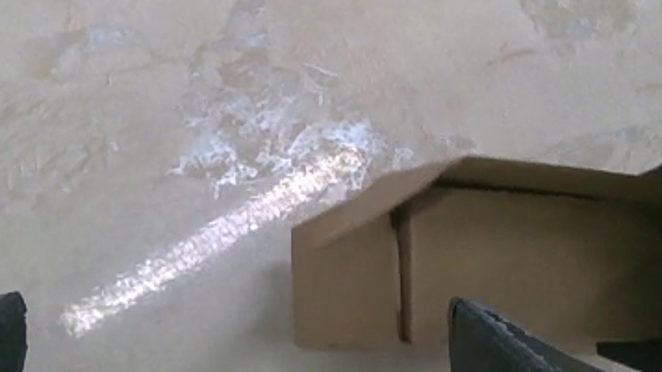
remaining end effector advance to the plain brown cardboard paper box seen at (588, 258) - 57 mm
the plain brown cardboard paper box horizontal side vs hand - Right
